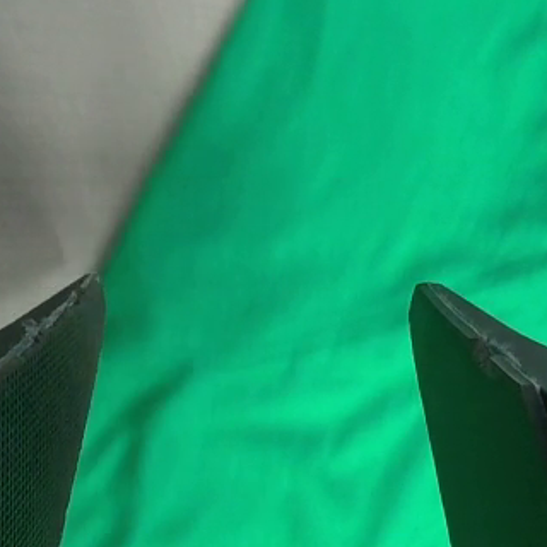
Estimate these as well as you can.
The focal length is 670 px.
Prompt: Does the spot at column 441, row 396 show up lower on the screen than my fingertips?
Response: yes

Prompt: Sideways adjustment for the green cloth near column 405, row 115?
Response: right: 4.5 centimetres

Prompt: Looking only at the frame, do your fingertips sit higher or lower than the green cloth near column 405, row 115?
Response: lower

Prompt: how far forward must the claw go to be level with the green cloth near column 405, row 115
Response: roughly 7.7 centimetres

